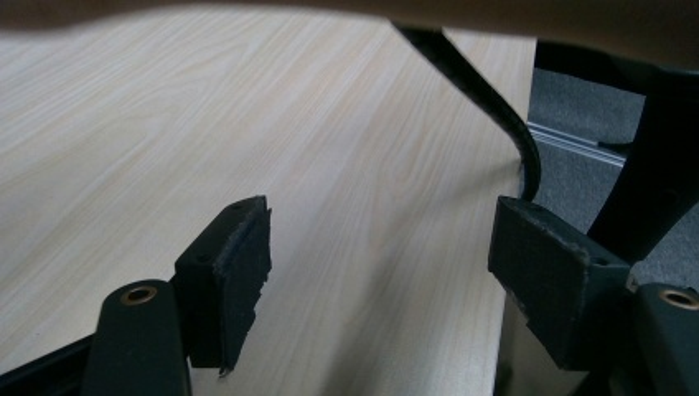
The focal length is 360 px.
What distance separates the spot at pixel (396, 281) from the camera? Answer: 17.9 centimetres
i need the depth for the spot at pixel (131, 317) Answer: 6.1 centimetres
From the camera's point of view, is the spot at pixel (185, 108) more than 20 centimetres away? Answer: Yes
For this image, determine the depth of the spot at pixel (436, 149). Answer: 24.0 centimetres
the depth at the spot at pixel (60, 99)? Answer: 24.2 centimetres
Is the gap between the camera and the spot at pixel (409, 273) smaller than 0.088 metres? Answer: No
